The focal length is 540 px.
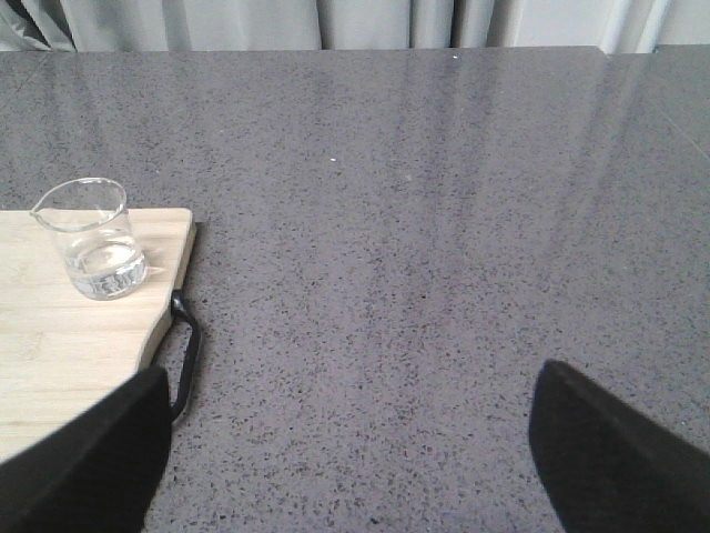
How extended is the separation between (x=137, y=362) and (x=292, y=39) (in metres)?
0.487

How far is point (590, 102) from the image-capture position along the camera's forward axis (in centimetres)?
58.6

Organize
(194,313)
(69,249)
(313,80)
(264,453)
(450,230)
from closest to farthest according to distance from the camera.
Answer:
(264,453), (69,249), (194,313), (450,230), (313,80)

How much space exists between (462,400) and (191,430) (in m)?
0.151

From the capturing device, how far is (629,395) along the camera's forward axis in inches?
12.53

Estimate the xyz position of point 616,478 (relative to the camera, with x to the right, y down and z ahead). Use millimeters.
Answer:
(40, 35, 85)

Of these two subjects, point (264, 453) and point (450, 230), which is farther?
point (450, 230)

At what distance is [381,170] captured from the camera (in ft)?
1.595

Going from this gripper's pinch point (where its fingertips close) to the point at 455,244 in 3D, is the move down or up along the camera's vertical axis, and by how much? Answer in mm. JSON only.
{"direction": "up", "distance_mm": 39}

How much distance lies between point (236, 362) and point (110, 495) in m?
0.246

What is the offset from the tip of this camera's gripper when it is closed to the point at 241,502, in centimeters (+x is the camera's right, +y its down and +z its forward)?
(-5.9, 9.0, 15.1)

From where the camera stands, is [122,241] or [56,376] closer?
[56,376]

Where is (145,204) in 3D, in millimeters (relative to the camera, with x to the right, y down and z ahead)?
(-174, -41, 444)

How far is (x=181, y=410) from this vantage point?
29.6cm

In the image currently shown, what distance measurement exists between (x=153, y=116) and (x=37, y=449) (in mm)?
523

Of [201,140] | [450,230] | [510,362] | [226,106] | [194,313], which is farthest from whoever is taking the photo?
[226,106]

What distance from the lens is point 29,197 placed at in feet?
1.467

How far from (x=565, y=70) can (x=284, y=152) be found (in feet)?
1.186

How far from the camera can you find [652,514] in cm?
7.5

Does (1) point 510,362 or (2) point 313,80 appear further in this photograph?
(2) point 313,80

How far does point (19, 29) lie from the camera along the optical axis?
0.633 m

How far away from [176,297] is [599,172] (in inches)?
14.71

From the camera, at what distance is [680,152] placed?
0.515 m

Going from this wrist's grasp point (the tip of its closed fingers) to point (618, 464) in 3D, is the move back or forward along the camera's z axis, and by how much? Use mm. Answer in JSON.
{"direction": "back", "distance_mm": 33}

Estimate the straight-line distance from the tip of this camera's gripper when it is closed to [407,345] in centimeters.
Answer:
22.8

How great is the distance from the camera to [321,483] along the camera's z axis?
10.88 inches

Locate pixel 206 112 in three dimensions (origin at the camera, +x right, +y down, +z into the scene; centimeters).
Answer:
(-15.6, -14.5, 55.7)
